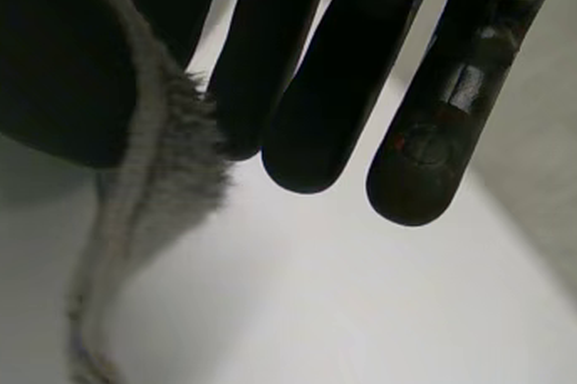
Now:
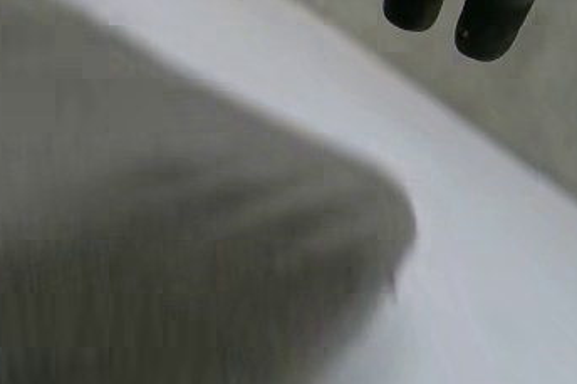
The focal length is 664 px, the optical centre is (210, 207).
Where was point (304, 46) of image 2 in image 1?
out of view
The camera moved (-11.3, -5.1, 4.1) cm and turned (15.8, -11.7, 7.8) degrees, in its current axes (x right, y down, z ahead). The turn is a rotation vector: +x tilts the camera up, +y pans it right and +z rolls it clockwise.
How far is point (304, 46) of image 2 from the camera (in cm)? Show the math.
Same point in image 1: out of view, so can't triangulate
Estimated depth ≈ 62.2 cm
